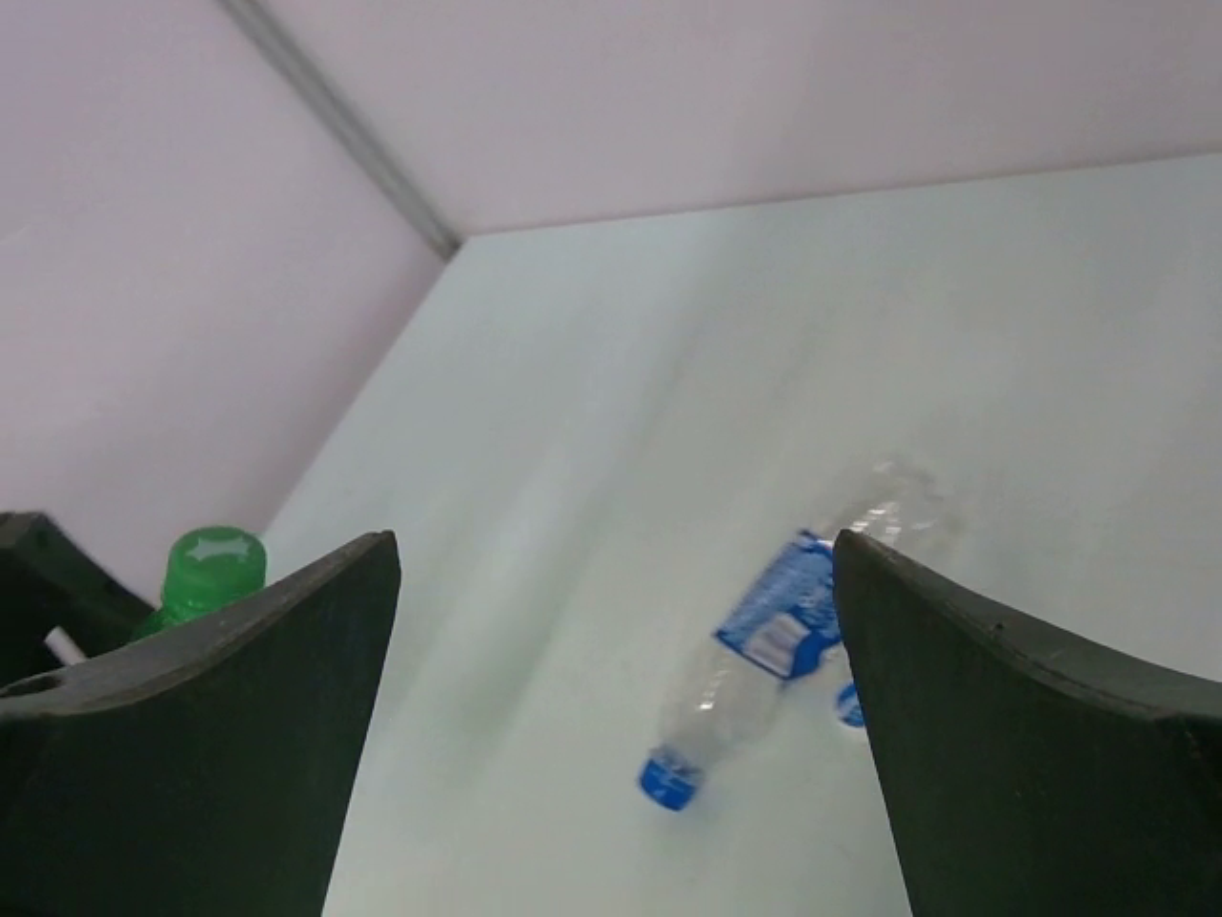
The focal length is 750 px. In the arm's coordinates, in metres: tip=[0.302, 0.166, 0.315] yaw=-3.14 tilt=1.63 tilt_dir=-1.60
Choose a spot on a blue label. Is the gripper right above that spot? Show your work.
Blue label: at (783, 625)
Spot straight below the gripper: (931, 884)
Error right in the picture ≈ -0.034 m
Error up in the picture ≈ 0.117 m
Picture right, in the arm's axes = (cos(yaw), sin(yaw)) = (cos(-3.14), sin(-3.14)) = (-1.000, -0.002)
Picture up, in the arm's axes = (-sin(yaw), cos(yaw)) = (0.002, -1.000)
Move = error right × picture right + error up × picture up = -0.034 × (-1.000, -0.002) + 0.117 × (0.002, -1.000) = (0.034, -0.117) m
Goal = tip + move = (0.302, 0.166) + (0.034, -0.117) = (0.336, 0.049) m
Distance to move = √(0.034² + (-0.117)²) = 0.122 m
Lined up (within 0.02 m)? 0.122 ≥ 0.02, so no
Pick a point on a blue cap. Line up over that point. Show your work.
Blue cap: at (669, 782)
Spot straight below the gripper: (931, 884)
Error right in the picture ≈ -0.118 m
Error up in the picture ≈ 0.058 m
Picture right, in the arm's axes = (cos(yaw), sin(yaw)) = (cos(-3.14), sin(-3.14)) = (-1.000, -0.002)
Picture up, in the arm's axes = (-sin(yaw), cos(yaw)) = (0.002, -1.000)
Move = error right × picture right + error up × picture up = -0.118 × (-1.000, -0.002) + 0.058 × (0.002, -1.000) = (0.118, -0.058) m
Goal = tip + move = (0.302, 0.166) + (0.118, -0.058) = (0.420, 0.108) m
Distance to move = √(0.118² + (-0.058)²) = 0.131 m
Lined up before moving (within 0.02 m)? 0.131 ≥ 0.02, so no
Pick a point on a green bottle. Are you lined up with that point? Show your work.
Green bottle: at (218, 562)
Spot straight below the gripper: (931, 884)
Error right in the picture ≈ -0.155 m
Error up in the picture ≈ 0.054 m
Picture right, in the arm's axes = (cos(yaw), sin(yaw)) = (cos(-3.14), sin(-3.14)) = (-1.000, -0.002)
Picture up, in the arm's axes = (-sin(yaw), cos(yaw)) = (0.002, -1.000)
Move = error right × picture right + error up × picture up = -0.155 × (-1.000, -0.002) + 0.054 × (0.002, -1.000) = (0.155, -0.054) m
Goal = tip + move = (0.302, 0.166) + (0.155, -0.054) = (0.457, 0.112) m
Distance to move = √(0.155² + (-0.054)²) = 0.164 m
Lined up (within 0.02 m)? 0.164 ≥ 0.02, so no
